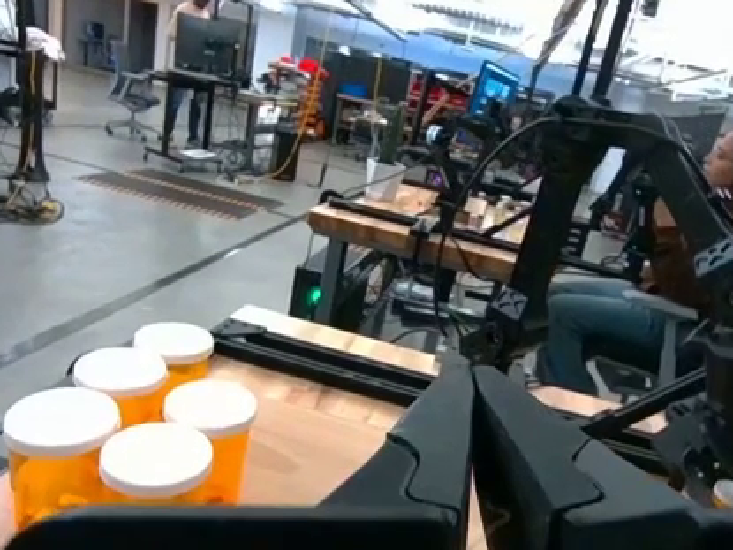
[request] Does the spot at pixel (355, 462) fall at a range of less than 0.6 ft from the camera? Answer yes or no.
[reply] no
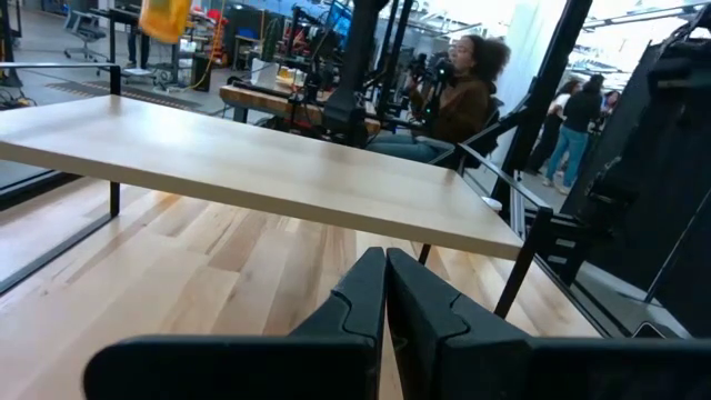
[request] Does the spot at pixel (653, 283) fall at a range of less than 4.3 ft from the camera? Answer yes or no.
[reply] no
